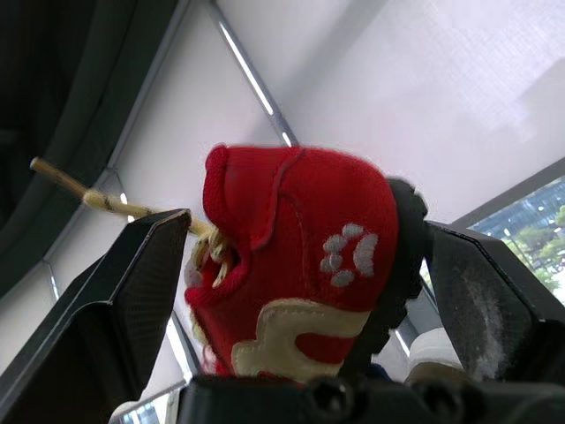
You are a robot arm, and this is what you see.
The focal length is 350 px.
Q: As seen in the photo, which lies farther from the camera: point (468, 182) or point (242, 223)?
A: point (468, 182)
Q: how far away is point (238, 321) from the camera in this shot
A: 10.7 cm
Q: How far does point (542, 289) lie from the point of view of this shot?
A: 6.7 cm
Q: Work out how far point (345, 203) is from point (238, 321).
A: 4.9 cm
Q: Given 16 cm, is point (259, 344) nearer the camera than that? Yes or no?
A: yes
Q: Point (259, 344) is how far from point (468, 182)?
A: 82.7 cm
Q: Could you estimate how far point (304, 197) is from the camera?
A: 9.8 cm
